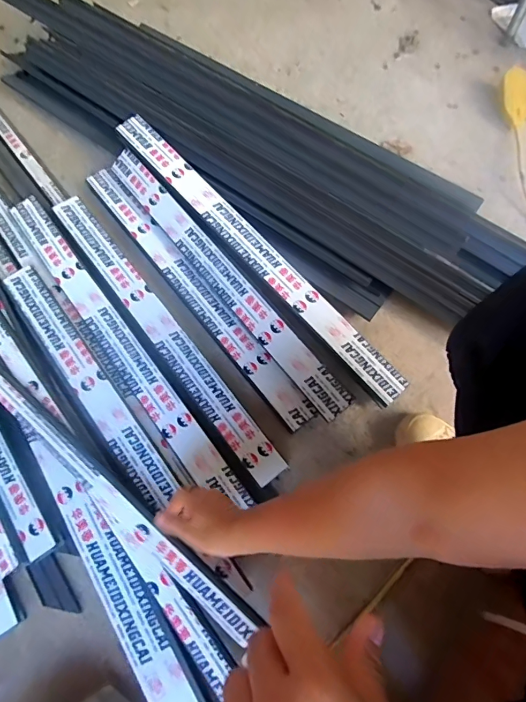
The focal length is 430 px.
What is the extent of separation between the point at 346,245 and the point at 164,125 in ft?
1.462

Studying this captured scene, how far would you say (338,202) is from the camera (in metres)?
0.763

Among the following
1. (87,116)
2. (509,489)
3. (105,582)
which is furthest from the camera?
(87,116)

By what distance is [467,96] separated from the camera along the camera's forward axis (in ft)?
3.155

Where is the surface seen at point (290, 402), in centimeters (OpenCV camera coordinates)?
(4.5, 8.4, 70.2)

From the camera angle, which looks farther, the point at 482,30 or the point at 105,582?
the point at 482,30

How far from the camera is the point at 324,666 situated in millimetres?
199

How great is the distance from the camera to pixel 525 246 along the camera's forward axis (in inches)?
27.86

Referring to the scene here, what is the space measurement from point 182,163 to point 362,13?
27.94 inches

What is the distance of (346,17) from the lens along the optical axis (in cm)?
108.7

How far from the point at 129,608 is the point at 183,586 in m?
0.088

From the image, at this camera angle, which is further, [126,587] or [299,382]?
[299,382]

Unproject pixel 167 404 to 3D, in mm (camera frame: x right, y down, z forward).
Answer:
(-154, 87, 690)

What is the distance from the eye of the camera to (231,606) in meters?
0.534

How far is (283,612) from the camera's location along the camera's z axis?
0.747ft

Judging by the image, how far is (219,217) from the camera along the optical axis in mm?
777

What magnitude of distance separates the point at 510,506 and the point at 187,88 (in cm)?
87.9

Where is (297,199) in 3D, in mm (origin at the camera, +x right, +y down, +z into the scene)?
(63, -279, 785)

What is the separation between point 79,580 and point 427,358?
664 millimetres

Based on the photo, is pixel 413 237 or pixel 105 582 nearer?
pixel 105 582

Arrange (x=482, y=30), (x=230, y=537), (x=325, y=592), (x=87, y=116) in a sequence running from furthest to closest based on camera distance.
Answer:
1. (x=482, y=30)
2. (x=87, y=116)
3. (x=325, y=592)
4. (x=230, y=537)

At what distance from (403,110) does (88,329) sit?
0.822 m

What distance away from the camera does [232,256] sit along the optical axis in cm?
75.4
